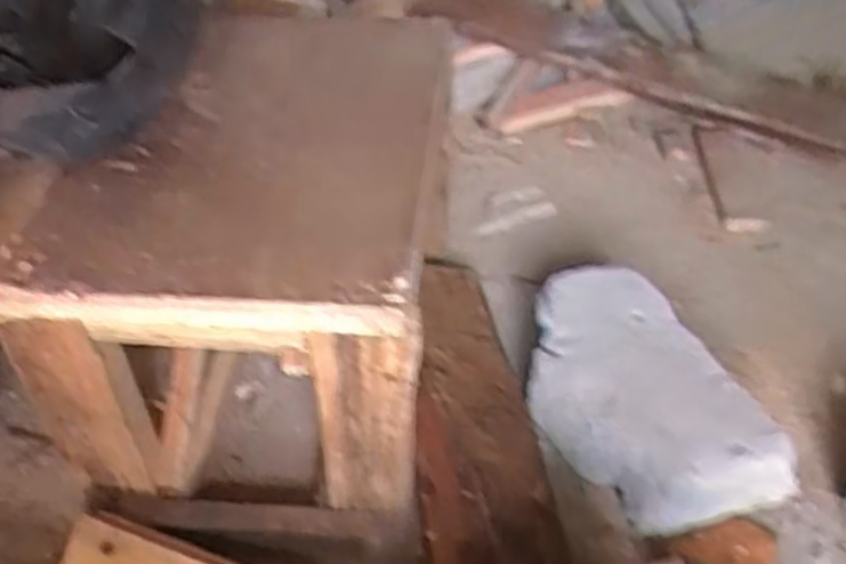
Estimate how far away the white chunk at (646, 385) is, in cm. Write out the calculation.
Endpoints: (551, 274), (762, 509)
Physical span ≈ 23.2 cm
Span in the image = sqrt((762 - 551)^2 + (509 - 274)^2) = 316 px
Focal length ≈ 870 px
Depth = focal length * physical span / span in the image = 870 * 23.2 / 316 = 63.9 cm
